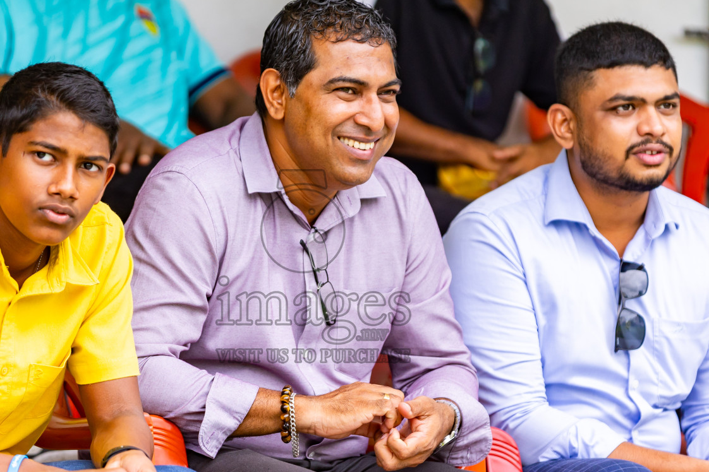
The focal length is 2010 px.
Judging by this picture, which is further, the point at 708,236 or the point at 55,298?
the point at 708,236

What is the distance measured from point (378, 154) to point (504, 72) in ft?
9.90

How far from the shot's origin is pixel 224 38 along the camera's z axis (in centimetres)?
787

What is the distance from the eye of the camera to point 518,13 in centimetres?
741

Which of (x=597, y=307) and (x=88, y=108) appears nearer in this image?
(x=88, y=108)

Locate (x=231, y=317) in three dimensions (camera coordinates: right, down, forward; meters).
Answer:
(-0.26, 0.17, 4.17)

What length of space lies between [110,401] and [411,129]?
309cm

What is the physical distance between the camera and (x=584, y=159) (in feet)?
16.5

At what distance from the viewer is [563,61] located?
523 centimetres

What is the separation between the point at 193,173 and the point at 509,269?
3.01 ft

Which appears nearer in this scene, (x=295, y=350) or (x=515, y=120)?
(x=295, y=350)

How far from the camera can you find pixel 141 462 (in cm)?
325

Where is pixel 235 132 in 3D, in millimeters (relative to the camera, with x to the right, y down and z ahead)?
(-268, -234, 4515)

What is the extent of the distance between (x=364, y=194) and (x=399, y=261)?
167 millimetres

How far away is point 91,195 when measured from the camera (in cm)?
351

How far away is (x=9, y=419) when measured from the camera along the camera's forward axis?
367cm

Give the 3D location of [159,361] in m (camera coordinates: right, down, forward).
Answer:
(-0.38, 0.24, 3.89)

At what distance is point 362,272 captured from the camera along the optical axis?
173 inches

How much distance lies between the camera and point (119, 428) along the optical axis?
353 cm

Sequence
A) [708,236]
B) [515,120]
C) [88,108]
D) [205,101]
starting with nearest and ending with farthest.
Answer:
[88,108] → [708,236] → [205,101] → [515,120]

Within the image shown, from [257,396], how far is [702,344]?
4.71 ft

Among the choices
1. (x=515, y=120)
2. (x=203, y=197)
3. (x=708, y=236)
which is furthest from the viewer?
(x=515, y=120)

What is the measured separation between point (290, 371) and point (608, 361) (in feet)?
3.02
